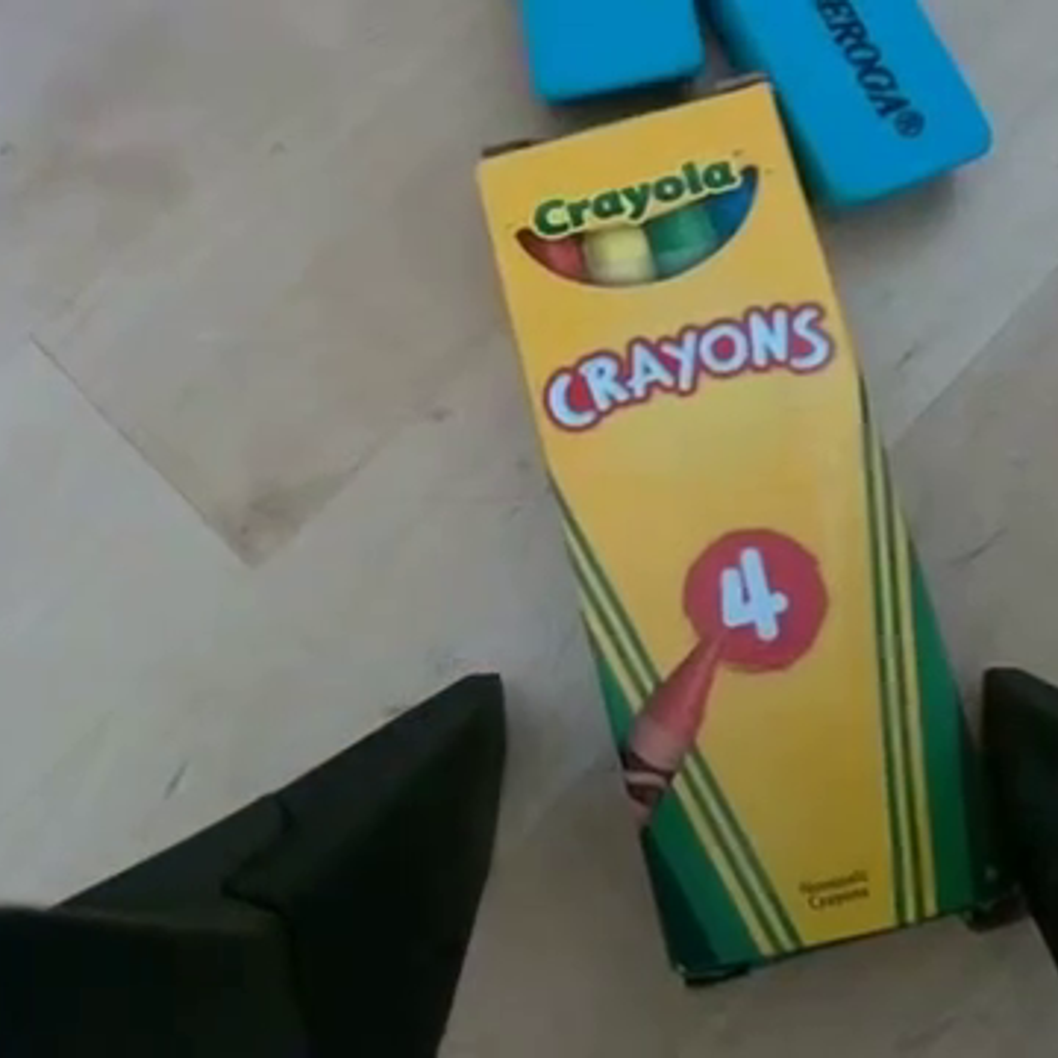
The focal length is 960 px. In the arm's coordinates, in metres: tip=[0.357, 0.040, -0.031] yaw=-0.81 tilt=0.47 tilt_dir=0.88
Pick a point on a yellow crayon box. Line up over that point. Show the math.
Yellow crayon box: pixel (730, 559)
Spot straight below the gripper: (736, 705)
Error right in the image ≈ -0.001 m
Error up in the image ≈ 0.015 m
Image right, in the arm's axes = (cos(yaw), sin(yaw)) = (cos(-0.81), sin(-0.81)) = (0.689, -0.724)
Image up, in the arm's axes = (-sin(yaw), cos(yaw)) = (0.724, 0.689)
Move = error right × image right + error up × image up = -0.001 × (0.689, -0.724) + 0.015 × (0.724, 0.689) = (0.010, 0.011) m
Target = tip + move = (0.357, 0.040) + (0.010, 0.011) = (0.367, 0.051) m
Distance to move = √(0.010² + 0.011²) = 0.015 m
Lined up to begin with (within 0.02 m)? 0.015 < 0.02, so yes
